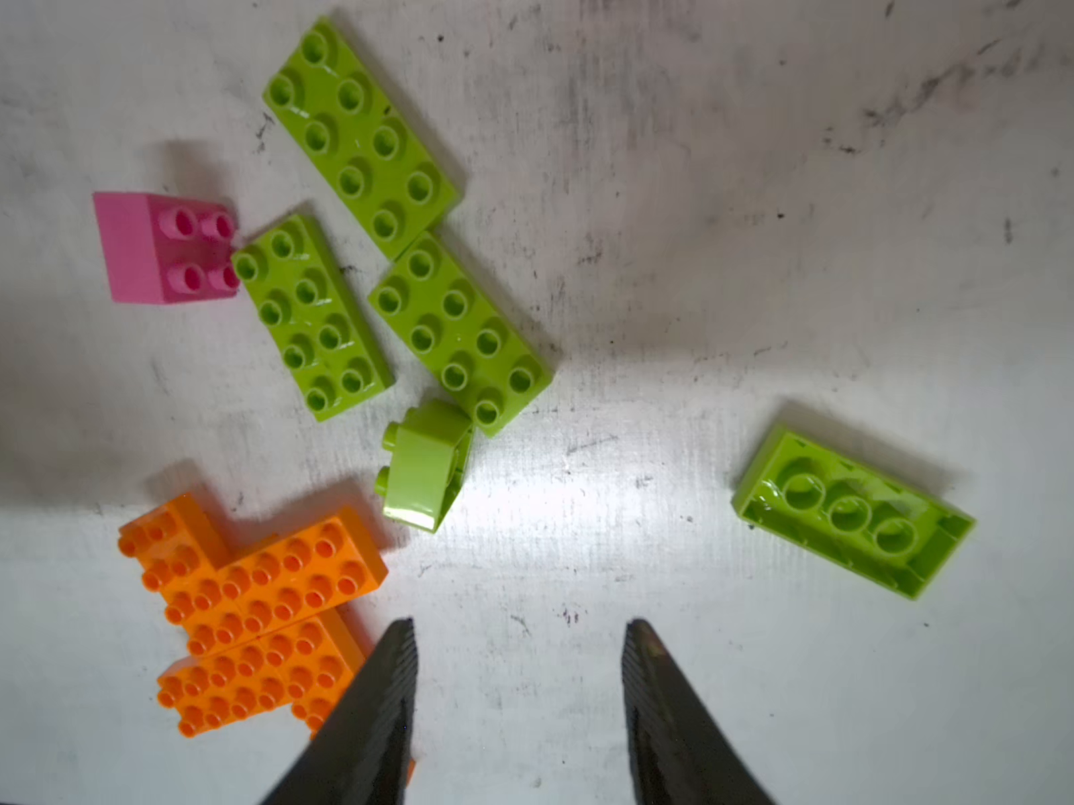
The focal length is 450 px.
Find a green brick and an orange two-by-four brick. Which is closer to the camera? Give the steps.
Green brick: at (823, 501), depth ≈ 15.4 cm
Orange two-by-four brick: at (304, 571), depth ≈ 17.8 cm
Compare the depths: 15.4 < 17.8
Answer: green brick
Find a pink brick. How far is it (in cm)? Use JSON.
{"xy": [166, 239], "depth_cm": 14.6}
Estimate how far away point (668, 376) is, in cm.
16.2
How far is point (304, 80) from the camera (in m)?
0.14
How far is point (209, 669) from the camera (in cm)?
20.1
